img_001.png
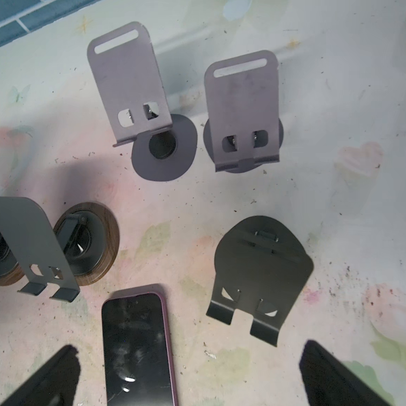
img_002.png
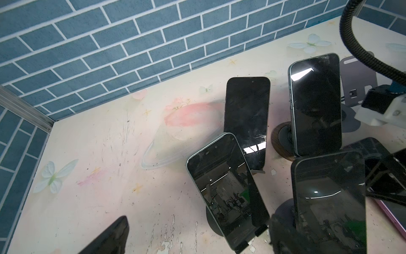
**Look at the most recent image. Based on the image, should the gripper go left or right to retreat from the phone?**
Left

